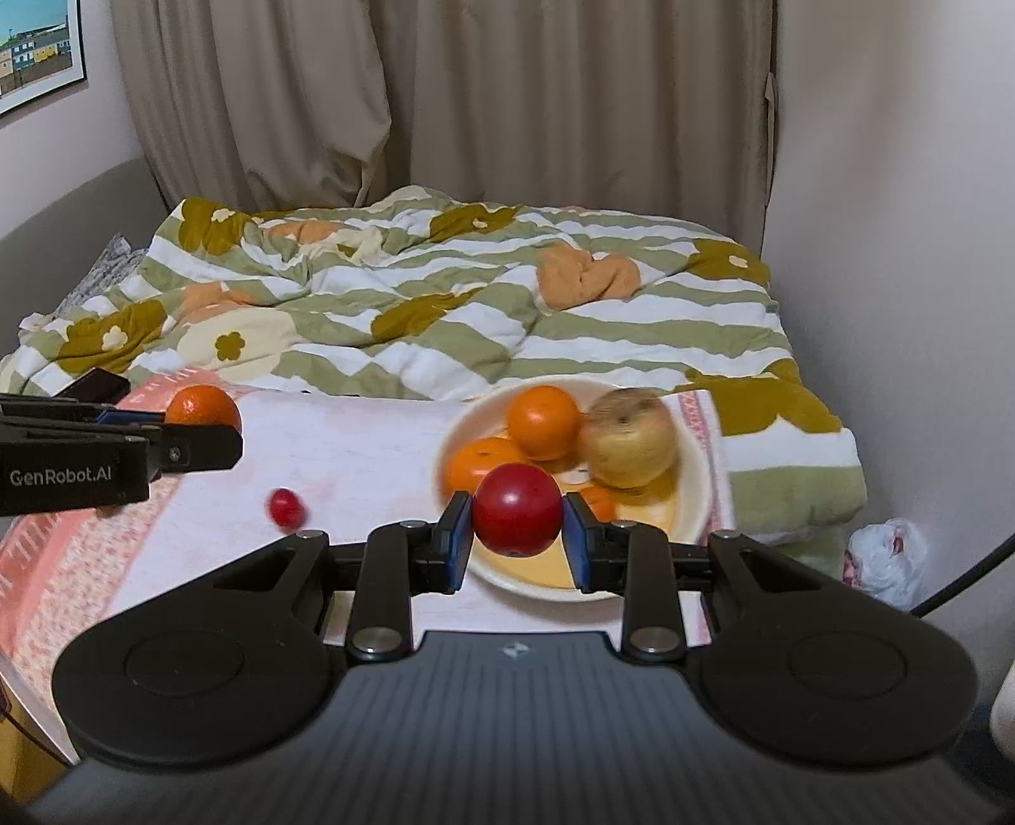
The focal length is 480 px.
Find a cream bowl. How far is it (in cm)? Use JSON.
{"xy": [691, 514], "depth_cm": 30.0}
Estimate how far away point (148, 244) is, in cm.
129.3
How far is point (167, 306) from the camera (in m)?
0.904
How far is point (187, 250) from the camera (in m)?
1.011
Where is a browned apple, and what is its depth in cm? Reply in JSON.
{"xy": [628, 438], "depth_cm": 30.3}
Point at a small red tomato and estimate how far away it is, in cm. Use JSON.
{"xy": [287, 508], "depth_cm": 31.6}
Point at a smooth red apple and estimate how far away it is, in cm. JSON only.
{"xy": [518, 516], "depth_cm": 12.8}
